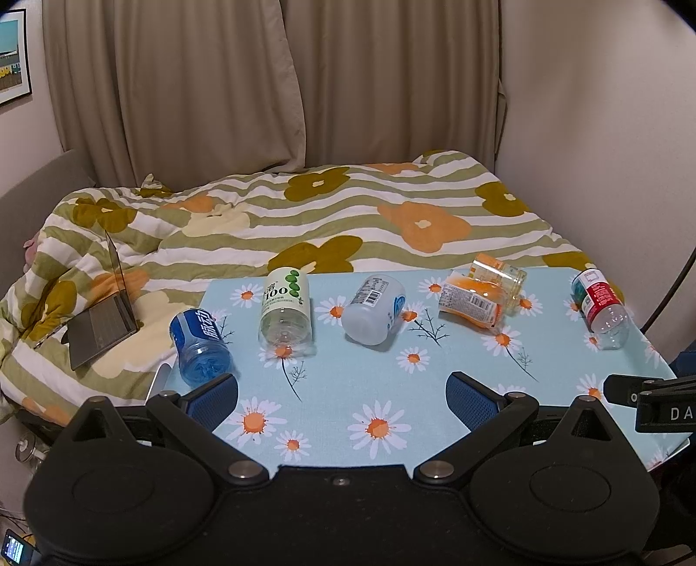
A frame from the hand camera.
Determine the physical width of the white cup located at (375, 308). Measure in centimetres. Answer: roughly 6 centimetres
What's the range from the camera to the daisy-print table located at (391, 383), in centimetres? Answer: roughly 35 centimetres
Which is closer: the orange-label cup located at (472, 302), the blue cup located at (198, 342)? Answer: the blue cup
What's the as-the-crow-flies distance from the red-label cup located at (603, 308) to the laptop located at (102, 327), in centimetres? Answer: roughly 104 centimetres
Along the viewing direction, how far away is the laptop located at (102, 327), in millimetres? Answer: roughly 674 millimetres
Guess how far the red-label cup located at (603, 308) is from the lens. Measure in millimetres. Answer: roughly 345 millimetres
